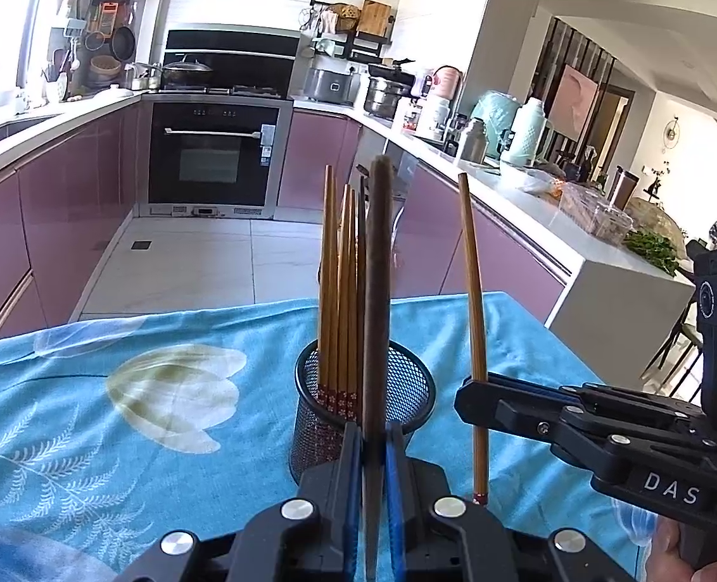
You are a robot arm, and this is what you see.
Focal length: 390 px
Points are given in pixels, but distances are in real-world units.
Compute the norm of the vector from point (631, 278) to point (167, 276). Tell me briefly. 6.1 feet
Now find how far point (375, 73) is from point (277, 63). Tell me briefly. About 2.7 feet, straight-line.
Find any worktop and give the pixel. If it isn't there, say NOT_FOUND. (68, 381)
